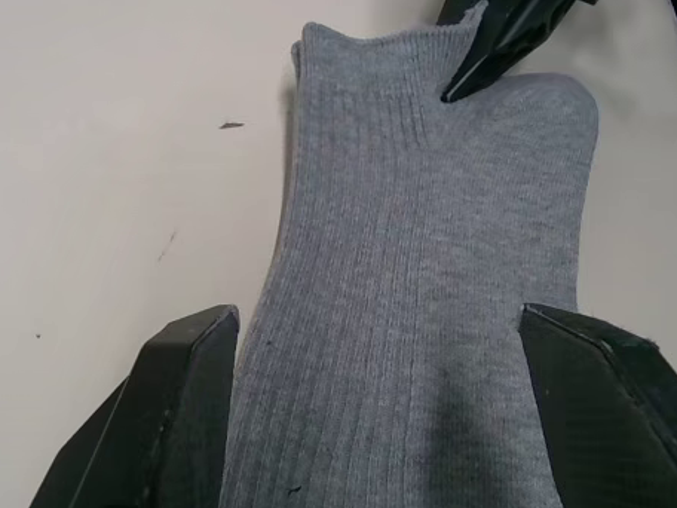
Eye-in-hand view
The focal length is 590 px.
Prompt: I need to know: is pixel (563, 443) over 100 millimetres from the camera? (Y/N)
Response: N

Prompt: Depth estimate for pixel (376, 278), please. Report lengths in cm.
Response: Roughly 14.9 centimetres

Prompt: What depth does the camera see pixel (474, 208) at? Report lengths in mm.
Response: Roughly 164 millimetres

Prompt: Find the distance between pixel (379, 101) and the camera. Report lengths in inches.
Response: Roughly 7.3 inches

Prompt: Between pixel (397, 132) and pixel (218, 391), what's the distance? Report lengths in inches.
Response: Roughly 4.5 inches

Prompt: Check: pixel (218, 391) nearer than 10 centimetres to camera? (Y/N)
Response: Y

